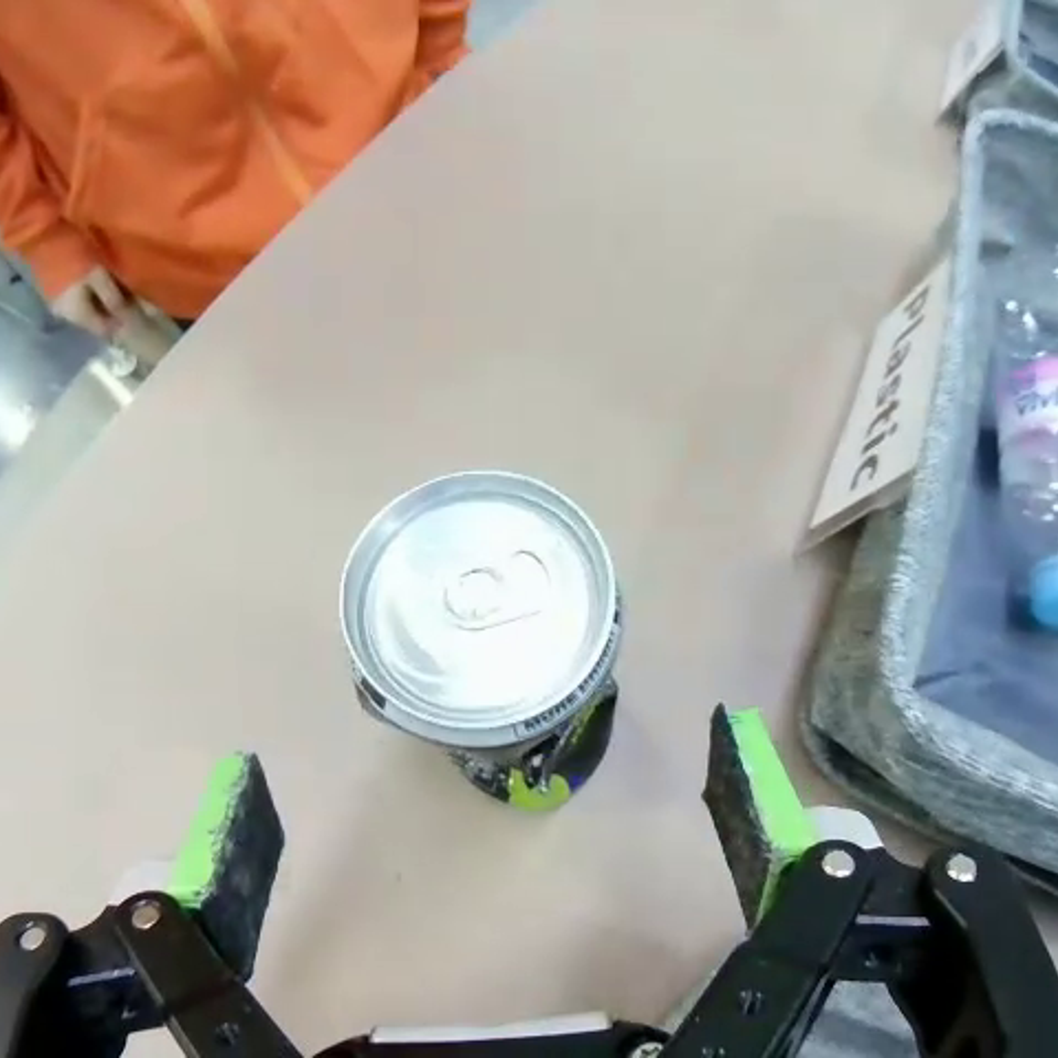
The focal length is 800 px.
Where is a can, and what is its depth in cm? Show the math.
Pixel: (481, 600)
Edges: (418, 738), (577, 507)
Size in pixels = √((577 - 418)² + (738 - 507)²) = 280 px
Real size ≈ 5.4 cm
Depth = focal length · real size / size in pixels = 800 · 5.4 / 280 = 15.4 cm
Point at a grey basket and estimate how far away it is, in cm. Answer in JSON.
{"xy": [1039, 181], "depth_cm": 26.5}
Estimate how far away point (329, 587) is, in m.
0.301
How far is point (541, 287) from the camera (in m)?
0.357
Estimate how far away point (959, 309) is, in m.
0.220
